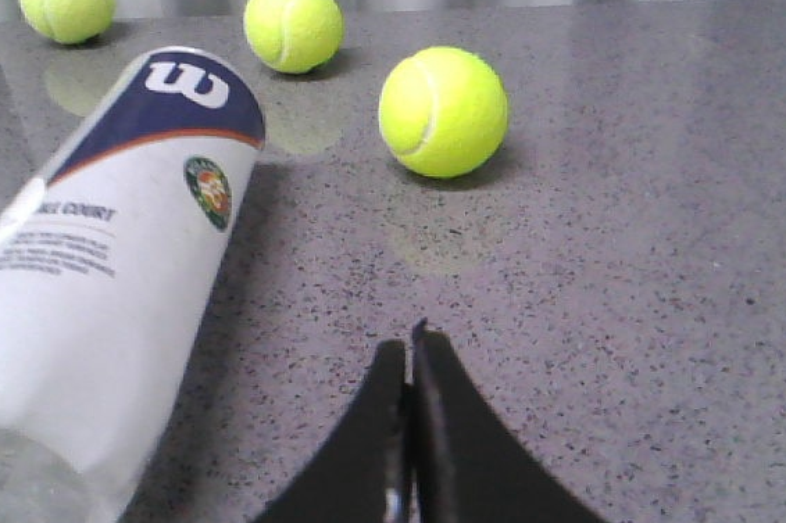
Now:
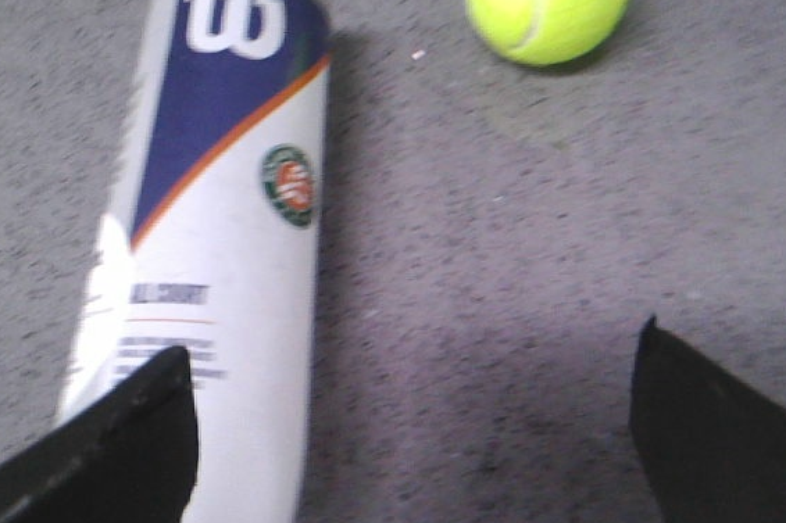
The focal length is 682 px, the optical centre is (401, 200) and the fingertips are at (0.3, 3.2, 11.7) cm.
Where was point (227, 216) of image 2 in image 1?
[148, 177]
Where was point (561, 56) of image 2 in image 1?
[454, 168]
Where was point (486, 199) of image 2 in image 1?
[386, 264]
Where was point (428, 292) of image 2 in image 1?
[322, 330]
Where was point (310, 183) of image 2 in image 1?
[225, 202]
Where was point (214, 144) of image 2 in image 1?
[150, 134]
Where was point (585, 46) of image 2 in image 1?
[473, 162]
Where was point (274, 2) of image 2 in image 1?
[222, 81]
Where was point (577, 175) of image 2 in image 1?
[469, 250]
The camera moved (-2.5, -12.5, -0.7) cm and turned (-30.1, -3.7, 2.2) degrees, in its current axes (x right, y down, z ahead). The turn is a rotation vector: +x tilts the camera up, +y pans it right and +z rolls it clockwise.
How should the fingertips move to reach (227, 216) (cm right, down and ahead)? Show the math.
Same point in image 1: (148, 177)
Lens distortion: small
With the camera's turn undone = (148, 177) rotated by (30.1, 3.7, -2.2) degrees = (151, -209)
Shift in y = -209 − 216 = -425 px
Pixels from centre = -209 − 200 = -409 px
Depth = (focal length × move down − pixels from centre × move ahead) ÷ shift = (682 × (-12.5) − (-409) × (-0.7)) ÷ (-425) = (-8525 − 286.3) ÷ (-425) = -8811.3 ÷ (-425) = 20.7 cm
Right of the camera = (x − centre x) × depth ÷ focal length = (227 − 401) × 20.7 ÷ 682 = -5.3 cm
Down from the camera = (y − centre y) × depth ÷ focal length = (216 − 200) × 20.7 ÷ 682 = 0.5 cm
From the fingertips = (right, down, depth) − fingertips = (-5.3, 0.5, 20.7) − (0.3, 3.2, 11.7) = (-5.6, -2.7, 9.0) cm
If I closed now, would that point be between the fingertips? no
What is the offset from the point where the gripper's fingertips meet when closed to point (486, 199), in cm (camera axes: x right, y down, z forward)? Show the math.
Same point in image 1: (386, 264)
Lens distortion: small
With the camera's turn undone = (386, 264) rotated by (30.1, 3.7, -2.2) degrees = (427, -115)
Shift in y = -115 − 199 = -314 px
Pixels from centre = -115 − 200 = -315 px
Depth = (focal length × move down − pixels from centre × move ahead) ÷ shift = (682 × (-12.5) − (-315) × (-0.7)) ÷ (-314) = (-8525 − 220.5) ÷ (-314) = -8745.5 ÷ (-314) = 27.9 cm
Right of the camera = (x − centre x) × depth ÷ focal length = (486 − 401) × 27.9 ÷ 682 = 3.5 cm
Down from the camera = (y − centre y) × depth ÷ focal length = (199 − 200) × 27.9 ÷ 682 = 0.0 cm
From the fingertips = (right, down, depth) − fingertips = (3.5, 0.0, 27.9) − (0.3, 3.2, 11.7) = (3.2, -3.2, 16.2) cm
If I closed now, would that point be between the fingertips? no
